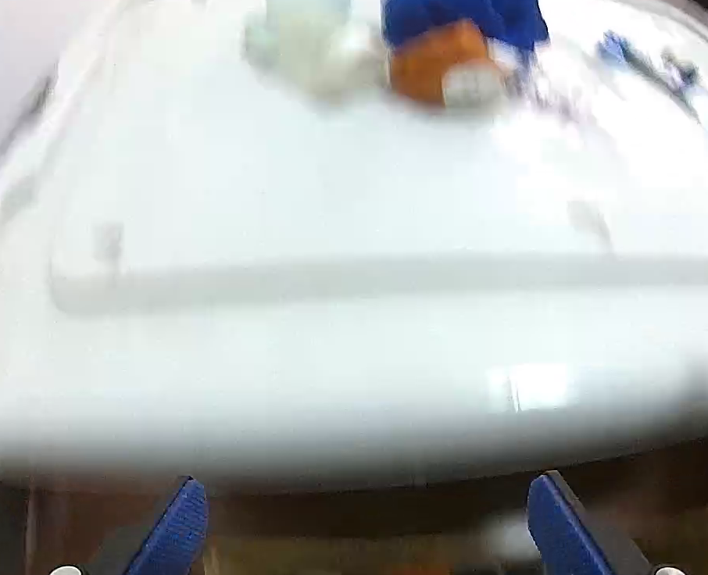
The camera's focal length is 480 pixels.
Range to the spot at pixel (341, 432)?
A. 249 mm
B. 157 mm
B
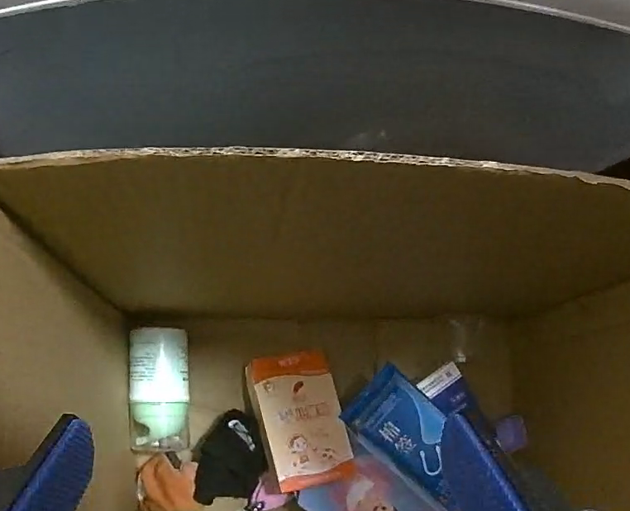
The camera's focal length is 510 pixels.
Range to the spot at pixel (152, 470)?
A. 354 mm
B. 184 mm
A
